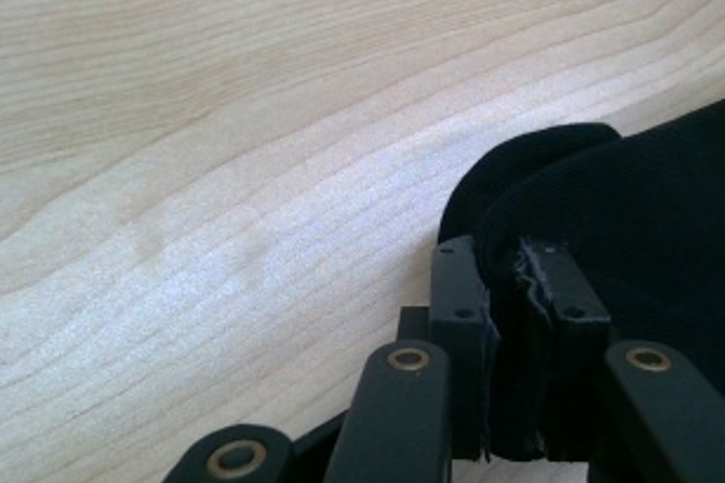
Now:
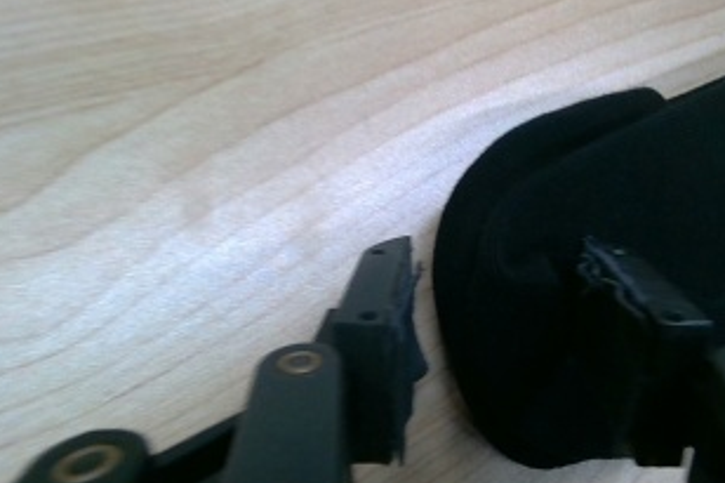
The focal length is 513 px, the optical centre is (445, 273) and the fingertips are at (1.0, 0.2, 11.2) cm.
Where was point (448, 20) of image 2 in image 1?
[379, 68]
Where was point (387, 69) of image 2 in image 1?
[322, 115]
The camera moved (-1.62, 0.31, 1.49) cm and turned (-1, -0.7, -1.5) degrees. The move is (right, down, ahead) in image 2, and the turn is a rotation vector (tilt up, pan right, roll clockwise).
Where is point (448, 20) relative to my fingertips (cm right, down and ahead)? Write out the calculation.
Same point in image 1: (379, 68)
Lens distortion: small
With the camera's turn undone = (379, 68) rotated by (1, 0.7, 1.5) degrees = (390, 56)
Parallax in x = 390 - 448 = -58 px
Pixels from centre = 390 - 445 = -55 px
Depth = (focal length * move right - pixels from centre * move ahead) / parallax = (513 * (-1.62) - (-55) * 1.49) / (-58) = (-831.06 - (-81.95)) / (-58) = -749.11 / (-58) = 12.9 cm
Right of the camera = (x - centre x) * depth / focal length = (448 - 445) * 12.9 / 513 = 0.1 cm
Down from the camera = (y - centre y) * depth / focal length = (20 - 273) * 12.9 / 513 = -6.4 cm
From the fingertips = (right, down, depth) - fingertips = (0.1, -6.4, 12.9) - (1.0, 0.2, 11.2) = (-0.9, -6.6, 1.7) cm
Is that point where the fingertips would close? no
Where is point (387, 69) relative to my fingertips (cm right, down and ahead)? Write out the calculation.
Same point in image 1: (322, 115)
Lens distortion: small
With the camera's turn undone = (322, 115) rotated by (1, 0.7, 1.5) degrees = (332, 103)
Parallax in x = 332 - 387 = -55 px
Pixels from centre = 332 - 445 = -113 px
Depth = (focal length * move right - pixels from centre * move ahead) / parallax = (513 * (-1.62) - (-113) * 1.49) / (-55) = (-831.06 - (-168.37)) / (-55) = -662.69 / (-55) = 12.0 cm
Right of the camera = (x - centre x) * depth / focal length = (387 - 445) * 12.0 / 513 = -1.4 cm
Down from the camera = (y - centre y) * depth / focal length = (69 - 273) * 12.0 / 513 = -4.8 cm
From the fingertips = (right, down, depth) - fingertips = (-1.4, -4.8, 12.0) - (1.0, 0.2, 11.2) = (-2.4, -5.0, 0.8) cm
Is that point where the fingertips would close? no
